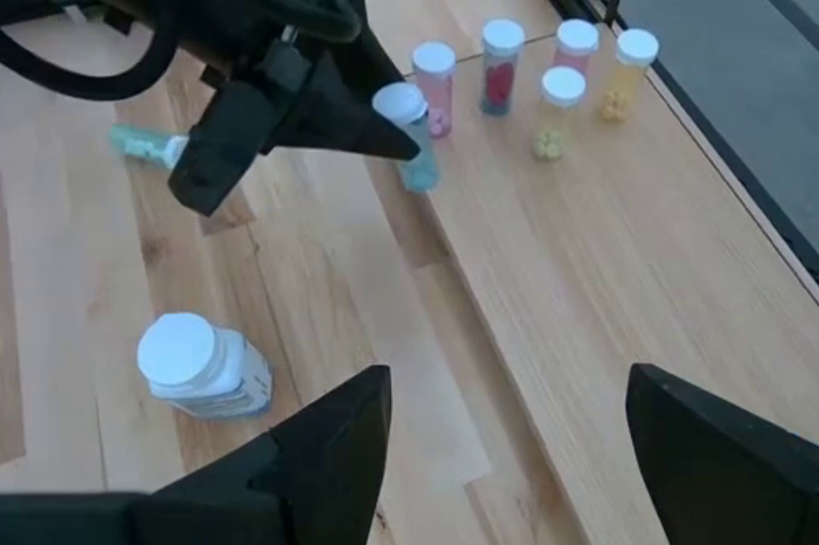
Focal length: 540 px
Could you work out how far sideways the hand has to go to line up with the pink bottle at (431, 56) (cm)?
Answer:
Roughly 3.2 cm to the left for the pink bottle at (431, 56).
I'm aiming for the white bottle at (203, 369): left or right from here?
Answer:
The white bottle at (203, 369)? left.
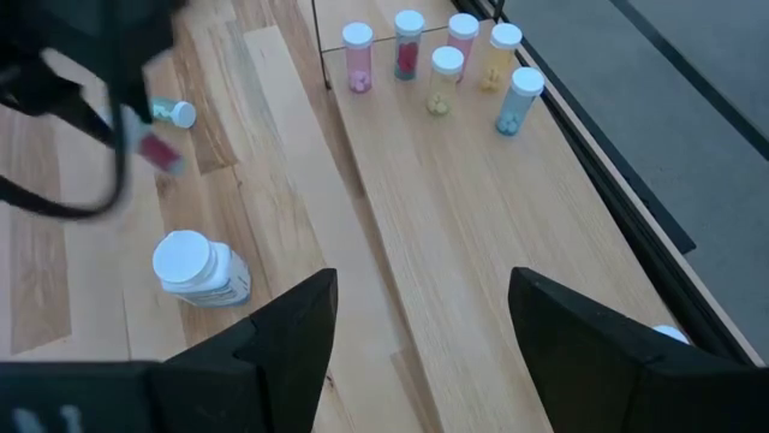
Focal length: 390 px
Could you work out how far sideways the hand has to go to line up with the pink bottle at (356, 34) (cm)?
Answer:
Roughly 4.2 cm to the left for the pink bottle at (356, 34).
I'm aiming for the small teal bottle at (526, 83): left or right from here?
Answer:
The small teal bottle at (526, 83)? right.
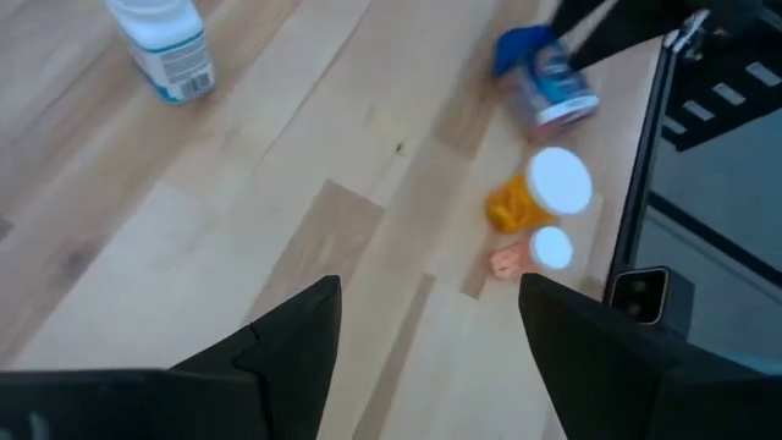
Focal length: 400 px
Could you work out how far sideways the hand has to go to line up with the white cap at (557, 172) (cm)?
Answer:
Roughly 9.2 cm to the right for the white cap at (557, 172).
